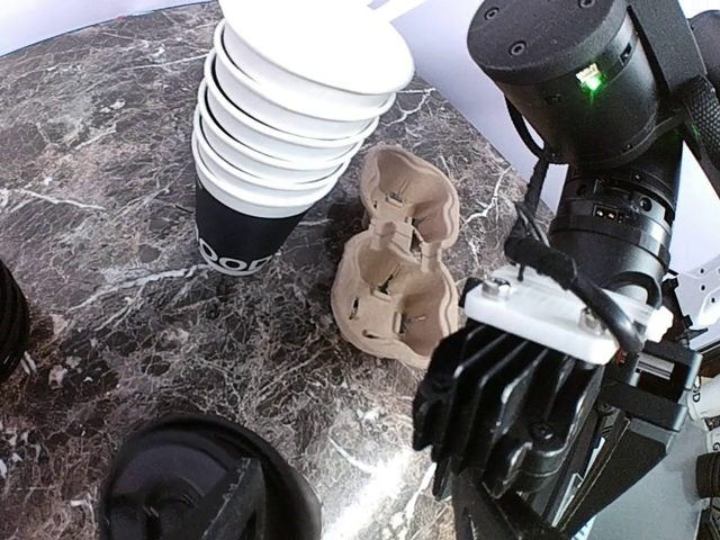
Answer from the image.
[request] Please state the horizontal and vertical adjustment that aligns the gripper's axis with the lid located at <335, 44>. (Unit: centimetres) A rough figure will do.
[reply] left by 1 cm / up by 11 cm
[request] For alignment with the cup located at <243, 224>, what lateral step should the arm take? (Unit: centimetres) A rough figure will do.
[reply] left by 6 cm
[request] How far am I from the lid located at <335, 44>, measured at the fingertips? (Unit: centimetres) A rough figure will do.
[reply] approx. 15 cm
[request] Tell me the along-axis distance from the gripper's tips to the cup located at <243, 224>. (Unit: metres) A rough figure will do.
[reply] approx. 0.14 m
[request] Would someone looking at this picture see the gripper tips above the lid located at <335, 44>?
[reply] no
